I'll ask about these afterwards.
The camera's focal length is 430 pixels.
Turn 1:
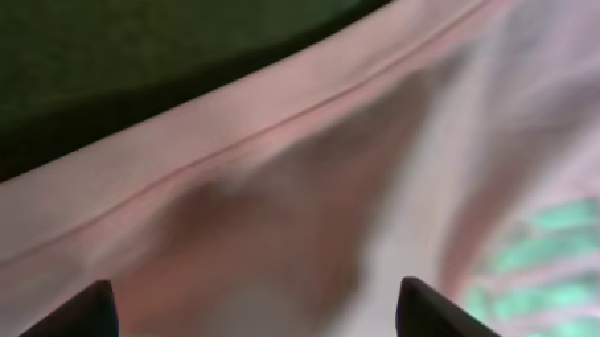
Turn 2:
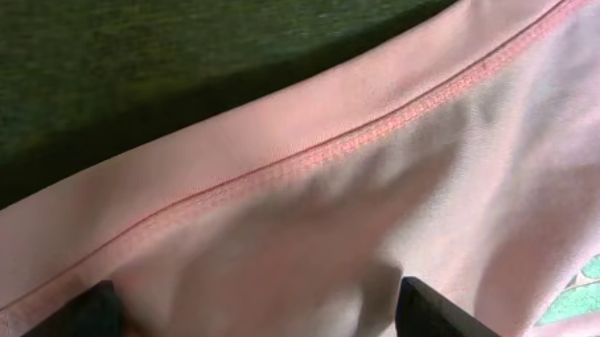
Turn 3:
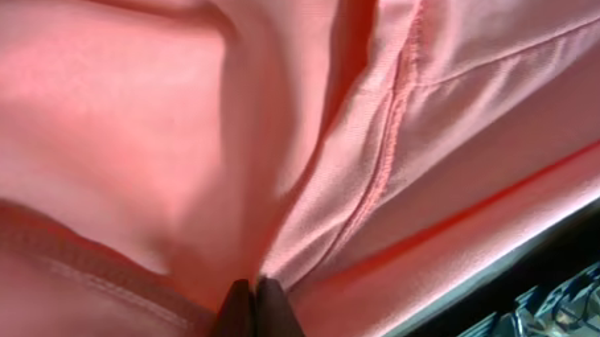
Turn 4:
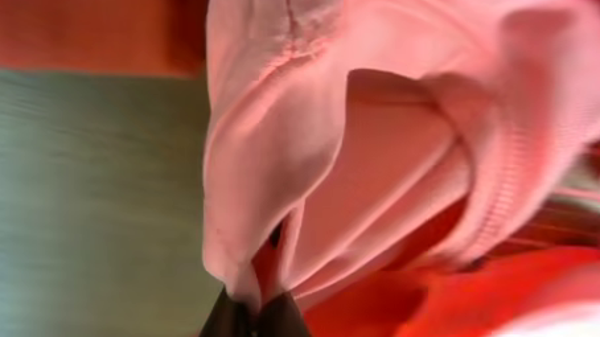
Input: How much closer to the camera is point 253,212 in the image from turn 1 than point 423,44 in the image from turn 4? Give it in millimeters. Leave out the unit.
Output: 31
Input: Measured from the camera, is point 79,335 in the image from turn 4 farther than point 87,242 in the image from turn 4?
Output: yes
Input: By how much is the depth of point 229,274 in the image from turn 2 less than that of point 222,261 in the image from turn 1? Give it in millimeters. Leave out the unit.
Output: 22
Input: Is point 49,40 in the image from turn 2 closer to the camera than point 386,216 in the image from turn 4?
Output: yes
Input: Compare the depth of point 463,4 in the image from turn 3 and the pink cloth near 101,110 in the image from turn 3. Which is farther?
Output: point 463,4 in the image from turn 3
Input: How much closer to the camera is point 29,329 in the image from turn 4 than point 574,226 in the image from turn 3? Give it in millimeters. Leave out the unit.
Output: 172
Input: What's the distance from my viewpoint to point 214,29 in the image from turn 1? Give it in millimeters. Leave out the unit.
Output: 112
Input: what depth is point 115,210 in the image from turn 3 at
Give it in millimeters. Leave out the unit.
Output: 123
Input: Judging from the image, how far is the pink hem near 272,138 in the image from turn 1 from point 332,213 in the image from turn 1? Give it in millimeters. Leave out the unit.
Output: 29
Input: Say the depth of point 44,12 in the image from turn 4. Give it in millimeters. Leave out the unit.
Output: 119
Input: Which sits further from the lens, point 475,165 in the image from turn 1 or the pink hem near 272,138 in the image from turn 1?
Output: point 475,165 in the image from turn 1
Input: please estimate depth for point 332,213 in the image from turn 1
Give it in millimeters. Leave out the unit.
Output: 130
